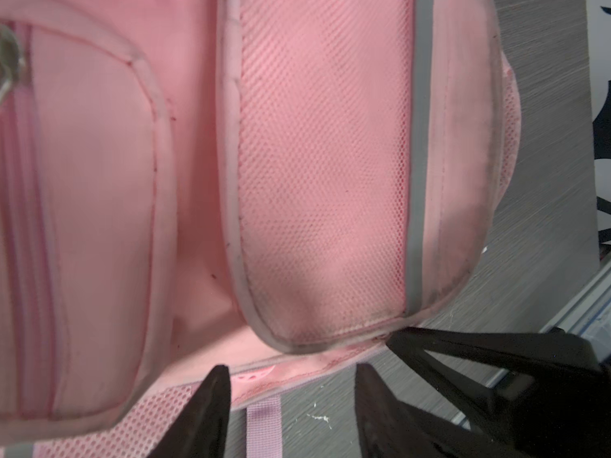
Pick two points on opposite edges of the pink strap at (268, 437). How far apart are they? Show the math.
Physical size ~ 2.9 cm
Edges: (246, 437), (282, 437)
Apparent size = 282 - 246 = 36 px
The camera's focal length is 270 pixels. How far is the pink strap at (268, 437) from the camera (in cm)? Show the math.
Depth = focal length * physical size / apparent size = 270 * 2.9 / 36 = 21.8 cm
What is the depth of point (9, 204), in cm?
6.7
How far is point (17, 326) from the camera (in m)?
0.075
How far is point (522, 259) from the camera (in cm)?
34.7
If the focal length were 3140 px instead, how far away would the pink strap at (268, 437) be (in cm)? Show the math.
Depth = focal length * physical size / apparent size = 3140 * 2.9 / 36 = 252.9 cm
